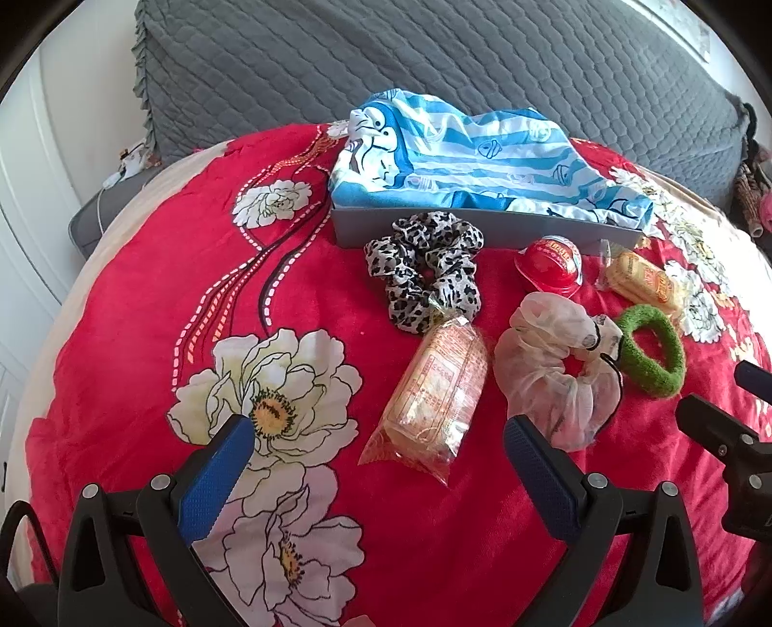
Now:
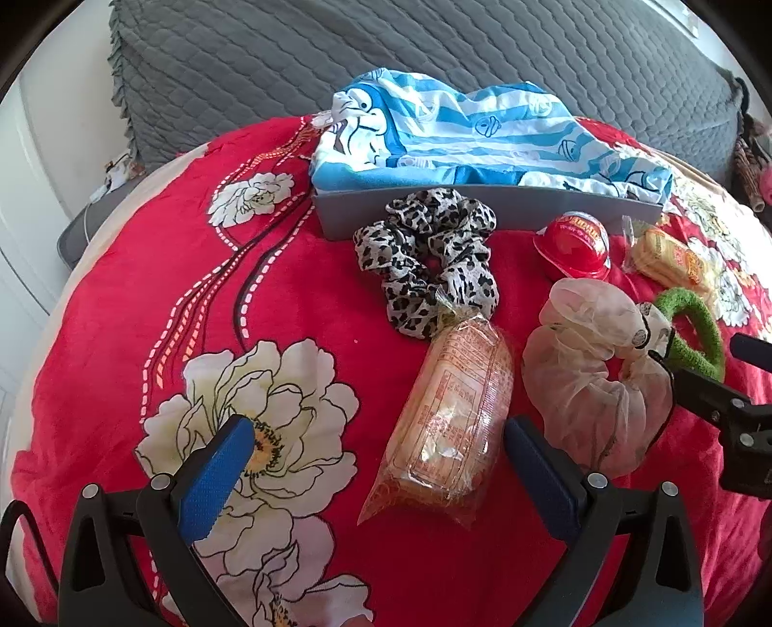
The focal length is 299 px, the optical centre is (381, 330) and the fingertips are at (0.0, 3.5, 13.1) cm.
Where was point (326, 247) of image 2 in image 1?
[339, 253]
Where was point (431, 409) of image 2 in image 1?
[417, 382]
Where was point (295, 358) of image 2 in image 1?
[310, 344]
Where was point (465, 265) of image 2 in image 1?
[454, 277]
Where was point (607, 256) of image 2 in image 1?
[579, 275]
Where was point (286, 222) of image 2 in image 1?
[304, 228]
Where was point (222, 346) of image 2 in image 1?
[247, 331]
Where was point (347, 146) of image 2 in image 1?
[361, 163]
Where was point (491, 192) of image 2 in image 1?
[482, 216]
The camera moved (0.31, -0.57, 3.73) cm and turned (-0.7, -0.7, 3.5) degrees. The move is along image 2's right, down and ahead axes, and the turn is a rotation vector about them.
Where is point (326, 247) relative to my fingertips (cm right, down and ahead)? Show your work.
In image 1: (339, 253)
Lens distortion: small
Without the rotation = (339, 253) rotated by (0.7, 0.7, -3.5) degrees = (338, 252)
Shift in x = 338 − 326 = 12 px
Pixels from centre = 338 − 381 = -43 px
Depth = (focal length × move right − pixels from centre × move ahead) / shift = (299 × 0.31 − (-43) × 3.73) / 12 = (92.69 − (-160.39)) / 12 = 253.08 / 12 = 21.1 cm
Right of the camera ≈ -4.0 cm
Down from the camera ≈ -6.1 cm
Offset = (right, down, depth) − fingertips = (-4.0, -6.1, 21.1) − (0.0, 3.5, 13.1) = (-4.0, -9.6, 8.0) cm
Would closing now pinch that exact spot? no
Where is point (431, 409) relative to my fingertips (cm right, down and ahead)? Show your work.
In image 1: (417, 382)
Lens distortion: too large to triangulate
Estimated depth ≈ 9.6 cm
Right of the camera = (x − centre x) × depth / focal length = (431 − 381) × 9.6 / 299 = 1.6 cm
Down from the camera = (y − centre y) × depth / focal length = (409 − 330) × 9.6 / 299 = 2.5 cm
Offset = (right, down, depth) − fingertips = (1.6, 2.5, 9.6) − (0.0, 3.5, 13.1) = (1.6, -1.0, -3.5) cm
Would closing now pinch that exact spot? maybe
